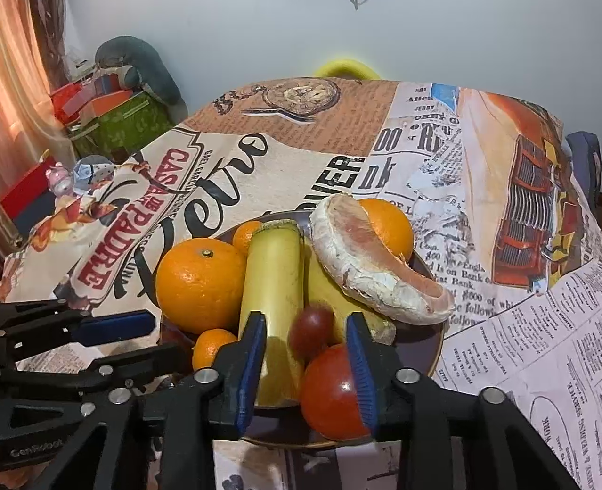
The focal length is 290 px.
<question>What distance separates point column 383, row 330 from point column 145, row 104? I need it in meters. Tell me briefly.</question>
<answer>About 1.60 m, straight-line.</answer>
<question>What distance separates point column 178, row 101 from point column 470, row 251? I need it in meters. Tell me briefly.</question>
<answer>About 1.60 m, straight-line.</answer>
<question>What distance separates point column 335, row 172 from point column 483, row 198? I need it in meters. Tell me briefly.</question>
<answer>About 0.17 m, straight-line.</answer>
